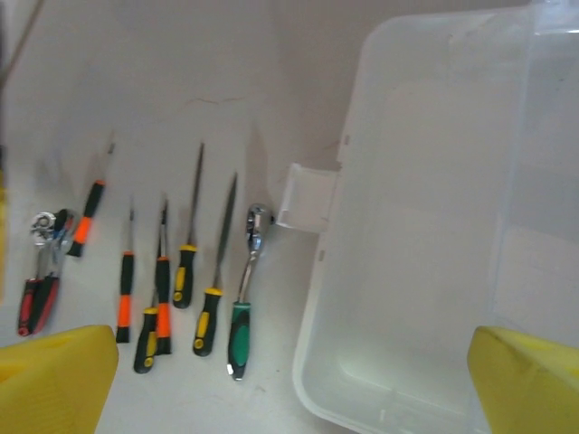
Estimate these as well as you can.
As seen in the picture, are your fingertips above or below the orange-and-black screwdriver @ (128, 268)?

In the picture, the fingertips are below the orange-and-black screwdriver @ (128, 268).

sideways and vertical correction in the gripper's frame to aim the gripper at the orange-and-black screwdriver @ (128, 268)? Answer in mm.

You'd move 174mm to the left and 147mm down.

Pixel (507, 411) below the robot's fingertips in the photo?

Yes.

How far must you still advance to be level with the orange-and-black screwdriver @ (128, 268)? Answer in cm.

24cm or so.

